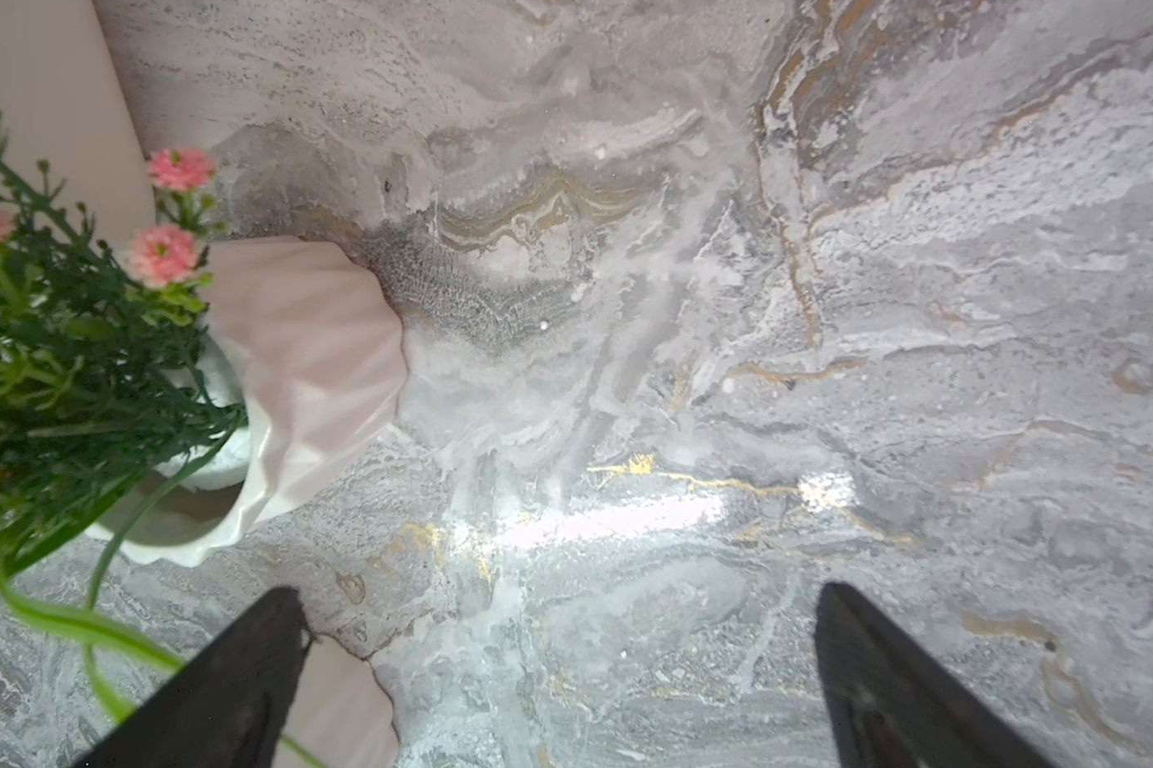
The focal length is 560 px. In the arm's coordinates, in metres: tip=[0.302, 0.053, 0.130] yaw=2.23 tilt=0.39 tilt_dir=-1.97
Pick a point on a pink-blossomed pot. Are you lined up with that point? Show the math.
Pink-blossomed pot: at (306, 327)
Spot straight below the gripper: (615, 404)
Offset right in the picture ≈ -0.092 m
Offset up in the picture ≈ 0.033 m
Picture right, in the arm's axes = (cos(yaw), sin(yaw)) = (cos(2.23), sin(2.23)) = (-0.612, 0.790)
Picture up, in the arm's axes = (-sin(yaw), cos(yaw)) = (-0.790, -0.612)
Move = offset right × picture right + offset up × picture up = -0.092 × (-0.612, 0.790) + 0.033 × (-0.790, -0.612) = (0.030, -0.093) m
New position = tip + move = (0.302, 0.053) + (0.030, -0.093) = (0.332, -0.040) m
Length of the move = √(0.030² + (-0.093)²) = 0.098 m
Lined up (within 0.02 m)? 0.098 ≥ 0.02, so no
